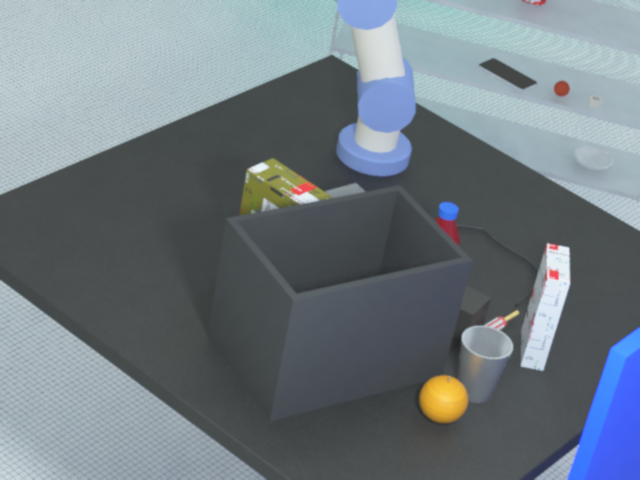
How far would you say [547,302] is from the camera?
2540mm

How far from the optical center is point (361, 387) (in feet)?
8.127

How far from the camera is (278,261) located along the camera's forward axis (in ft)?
8.247

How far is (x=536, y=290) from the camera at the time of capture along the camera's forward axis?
2605mm

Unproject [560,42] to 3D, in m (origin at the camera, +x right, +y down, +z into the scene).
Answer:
(0.706, -0.580, 4.959)

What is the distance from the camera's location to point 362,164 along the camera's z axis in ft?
9.767

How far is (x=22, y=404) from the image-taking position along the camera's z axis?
3315 mm

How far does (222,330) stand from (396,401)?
27.8cm

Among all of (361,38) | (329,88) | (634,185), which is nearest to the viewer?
(361,38)

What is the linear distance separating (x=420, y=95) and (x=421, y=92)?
0.017 meters

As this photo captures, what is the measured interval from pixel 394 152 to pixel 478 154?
193 mm

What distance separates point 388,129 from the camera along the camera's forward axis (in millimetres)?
2944

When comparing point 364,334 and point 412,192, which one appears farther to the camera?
point 412,192

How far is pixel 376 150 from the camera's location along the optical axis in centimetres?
298.9

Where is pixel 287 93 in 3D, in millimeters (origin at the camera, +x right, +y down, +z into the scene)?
(-61, -275, 3177)

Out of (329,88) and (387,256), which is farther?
(329,88)

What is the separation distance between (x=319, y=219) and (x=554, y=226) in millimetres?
607
